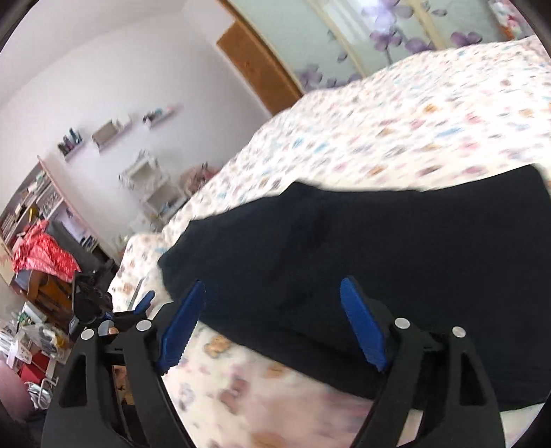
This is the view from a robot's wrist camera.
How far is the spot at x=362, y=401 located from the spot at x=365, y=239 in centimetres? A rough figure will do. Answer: 13 centimetres
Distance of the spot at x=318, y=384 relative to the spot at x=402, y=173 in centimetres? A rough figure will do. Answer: 27 centimetres
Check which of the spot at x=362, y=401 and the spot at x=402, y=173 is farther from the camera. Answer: the spot at x=402, y=173
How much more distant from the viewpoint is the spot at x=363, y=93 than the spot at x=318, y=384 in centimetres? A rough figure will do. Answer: 56 centimetres
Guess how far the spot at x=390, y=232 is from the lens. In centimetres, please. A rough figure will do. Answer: 17 centimetres
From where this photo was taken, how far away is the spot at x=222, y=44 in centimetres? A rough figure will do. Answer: 242 centimetres
